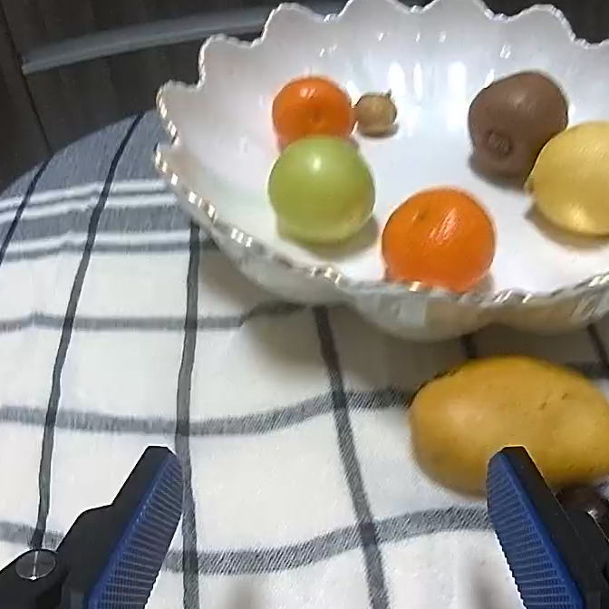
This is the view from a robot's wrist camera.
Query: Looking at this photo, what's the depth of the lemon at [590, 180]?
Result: 22.7 centimetres
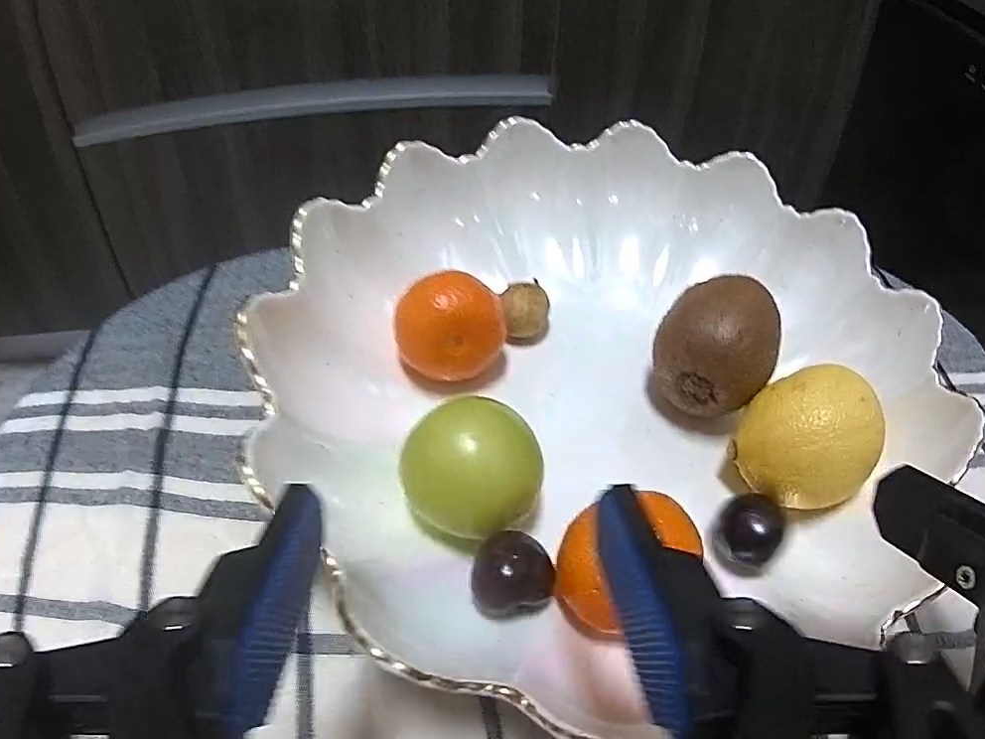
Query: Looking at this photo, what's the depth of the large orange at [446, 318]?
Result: 23.7 centimetres
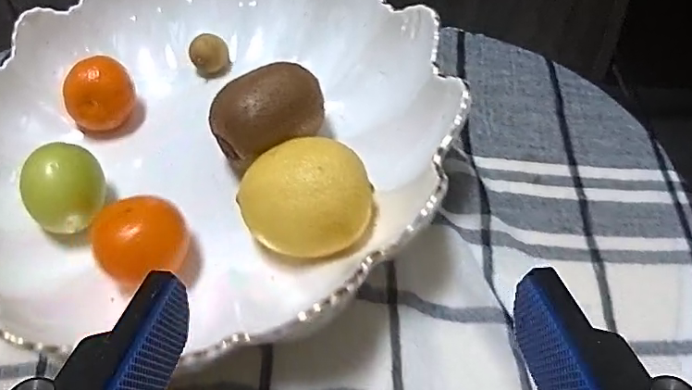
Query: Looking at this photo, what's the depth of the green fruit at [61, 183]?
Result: 25.9 centimetres
